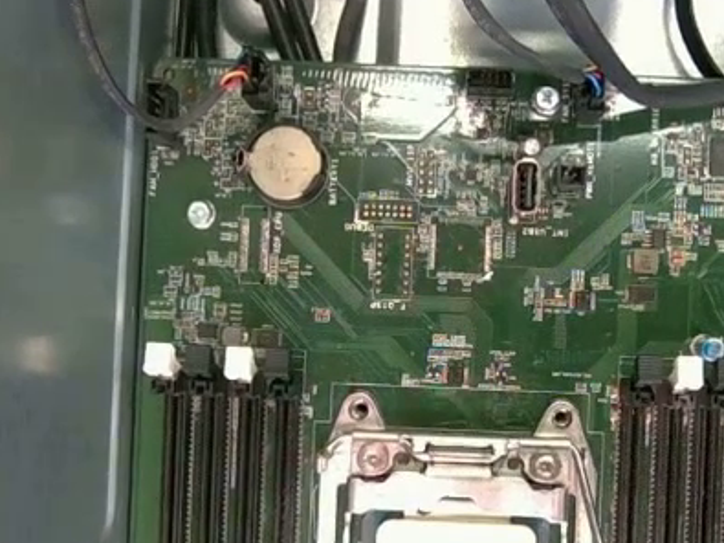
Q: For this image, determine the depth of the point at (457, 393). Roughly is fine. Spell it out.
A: twenty centimetres
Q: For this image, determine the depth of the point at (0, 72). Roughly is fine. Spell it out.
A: sixteen centimetres
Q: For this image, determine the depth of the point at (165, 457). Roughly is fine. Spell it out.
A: twenty centimetres
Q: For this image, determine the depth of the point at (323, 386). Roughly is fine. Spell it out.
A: twenty centimetres
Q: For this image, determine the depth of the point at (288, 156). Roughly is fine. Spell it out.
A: twenty centimetres
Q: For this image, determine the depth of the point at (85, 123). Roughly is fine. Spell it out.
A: nineteen centimetres
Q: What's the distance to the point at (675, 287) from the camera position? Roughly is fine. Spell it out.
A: nineteen centimetres
